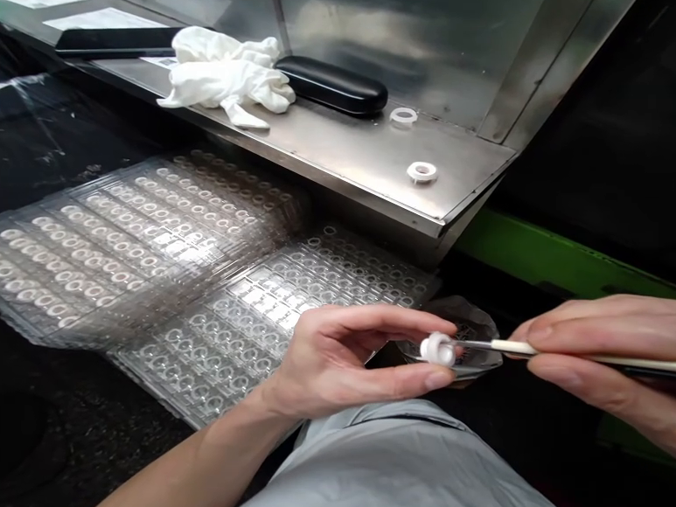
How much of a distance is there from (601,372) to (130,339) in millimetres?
629

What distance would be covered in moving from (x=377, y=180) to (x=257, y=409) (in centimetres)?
24.2

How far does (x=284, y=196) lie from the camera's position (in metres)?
0.595

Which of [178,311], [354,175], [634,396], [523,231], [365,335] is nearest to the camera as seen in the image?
[634,396]

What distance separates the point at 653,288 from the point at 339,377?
62.0 centimetres

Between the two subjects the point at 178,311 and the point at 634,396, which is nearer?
the point at 634,396

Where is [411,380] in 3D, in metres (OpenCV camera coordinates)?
(0.036, 0.082, 0.122)

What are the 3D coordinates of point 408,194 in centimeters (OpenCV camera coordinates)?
(6.1, -6.6, 23.2)

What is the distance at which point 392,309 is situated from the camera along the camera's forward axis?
0.148 m

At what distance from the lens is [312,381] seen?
0.146 m

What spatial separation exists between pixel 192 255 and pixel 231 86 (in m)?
0.346

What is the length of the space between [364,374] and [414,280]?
1.472 feet

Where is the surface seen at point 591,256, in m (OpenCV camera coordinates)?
(0.460, 0.002, 0.425)

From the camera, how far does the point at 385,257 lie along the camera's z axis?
1.937 feet

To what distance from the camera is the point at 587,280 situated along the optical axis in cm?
47.0

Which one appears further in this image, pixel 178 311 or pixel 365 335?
pixel 178 311

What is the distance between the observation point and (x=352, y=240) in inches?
24.82

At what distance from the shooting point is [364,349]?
19.1 cm

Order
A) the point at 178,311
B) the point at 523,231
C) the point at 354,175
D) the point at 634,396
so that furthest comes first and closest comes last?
the point at 178,311, the point at 523,231, the point at 354,175, the point at 634,396

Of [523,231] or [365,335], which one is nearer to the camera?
[365,335]

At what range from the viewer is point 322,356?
148mm

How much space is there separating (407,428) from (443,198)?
0.328 metres

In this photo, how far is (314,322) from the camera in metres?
0.152
